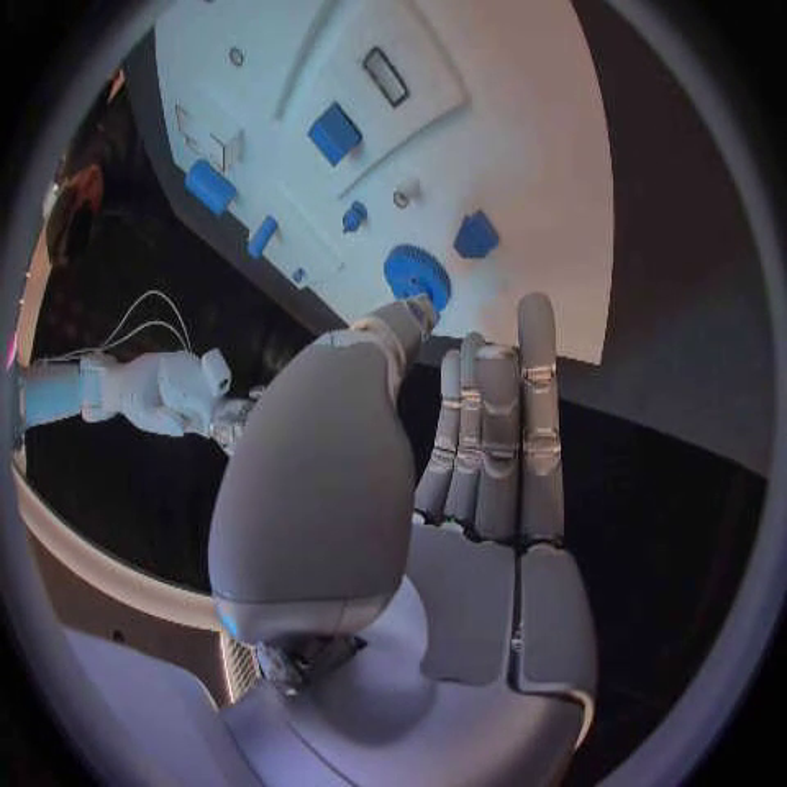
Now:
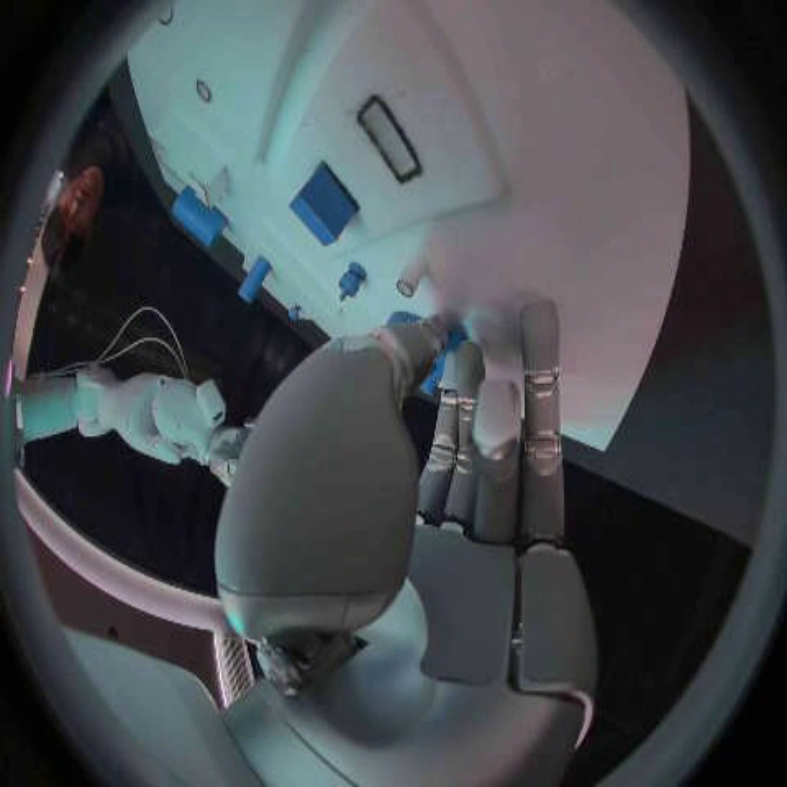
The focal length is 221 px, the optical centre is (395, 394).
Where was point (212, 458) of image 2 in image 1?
[217, 424]
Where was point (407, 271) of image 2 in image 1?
[401, 186]
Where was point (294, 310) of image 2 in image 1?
[296, 275]
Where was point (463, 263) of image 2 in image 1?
[446, 172]
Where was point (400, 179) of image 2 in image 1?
[394, 104]
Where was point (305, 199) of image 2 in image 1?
[322, 125]
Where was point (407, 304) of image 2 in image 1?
[403, 232]
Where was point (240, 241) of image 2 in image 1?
[246, 211]
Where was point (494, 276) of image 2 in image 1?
[472, 178]
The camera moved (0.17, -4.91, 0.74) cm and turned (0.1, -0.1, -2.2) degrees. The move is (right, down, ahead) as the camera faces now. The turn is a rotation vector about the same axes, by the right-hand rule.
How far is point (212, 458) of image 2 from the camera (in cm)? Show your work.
Same point in image 1: (217, 424)
Lens distortion: too large to triangulate
Depth ≈ 25.9 cm
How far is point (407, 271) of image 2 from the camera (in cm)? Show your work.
Same point in image 1: (401, 186)
Lens distortion: too large to triangulate
Depth ≈ 10.0 cm
